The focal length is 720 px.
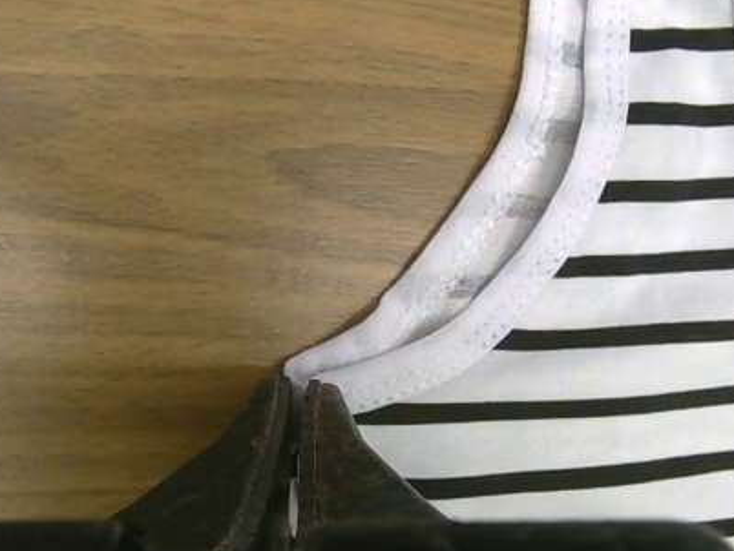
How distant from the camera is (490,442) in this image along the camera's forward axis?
0.549 feet

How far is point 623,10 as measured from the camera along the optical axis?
0.170 metres

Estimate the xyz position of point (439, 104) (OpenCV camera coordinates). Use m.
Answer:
(0.016, -0.037, 0.161)

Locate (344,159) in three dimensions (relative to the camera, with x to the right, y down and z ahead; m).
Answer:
(-0.005, -0.025, 0.154)

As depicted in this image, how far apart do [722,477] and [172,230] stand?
0.155 m

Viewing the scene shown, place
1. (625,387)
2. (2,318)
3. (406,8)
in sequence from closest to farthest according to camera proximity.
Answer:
(2,318)
(406,8)
(625,387)

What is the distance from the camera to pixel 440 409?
0.162 m

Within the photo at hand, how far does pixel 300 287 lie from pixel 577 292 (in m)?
0.067

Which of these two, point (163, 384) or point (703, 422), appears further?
point (703, 422)

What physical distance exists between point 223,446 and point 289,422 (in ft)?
0.097

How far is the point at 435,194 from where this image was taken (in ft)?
0.530

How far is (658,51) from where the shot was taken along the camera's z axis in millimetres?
175

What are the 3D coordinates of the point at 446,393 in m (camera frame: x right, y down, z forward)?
(0.018, 0.027, 0.162)

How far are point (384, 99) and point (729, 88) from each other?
0.296ft

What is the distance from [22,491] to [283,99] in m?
0.096

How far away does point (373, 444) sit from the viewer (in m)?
0.158

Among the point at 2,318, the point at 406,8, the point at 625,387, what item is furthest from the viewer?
the point at 625,387

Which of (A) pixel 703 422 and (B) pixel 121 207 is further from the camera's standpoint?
(A) pixel 703 422

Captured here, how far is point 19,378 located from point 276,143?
70mm

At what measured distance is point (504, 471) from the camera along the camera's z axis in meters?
0.169

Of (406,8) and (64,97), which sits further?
(406,8)

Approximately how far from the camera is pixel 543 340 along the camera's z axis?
170mm

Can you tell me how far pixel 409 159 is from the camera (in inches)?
6.27
